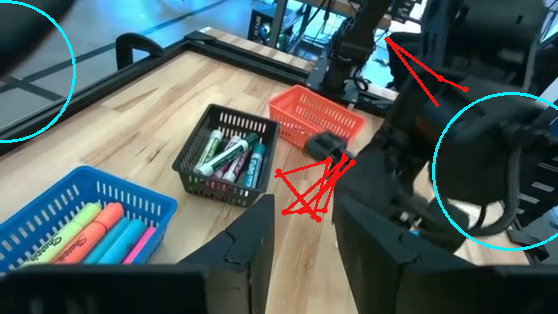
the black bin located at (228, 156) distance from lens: 392 mm.
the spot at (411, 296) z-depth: 57 mm.
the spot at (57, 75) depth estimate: 1969 mm.
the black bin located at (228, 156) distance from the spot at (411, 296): 350 mm.
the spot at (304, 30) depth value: 3062 mm.
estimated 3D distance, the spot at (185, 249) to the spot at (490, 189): 284 mm.
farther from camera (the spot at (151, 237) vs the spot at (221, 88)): The spot at (221, 88).
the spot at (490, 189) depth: 180 mm.
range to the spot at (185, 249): 310 mm.
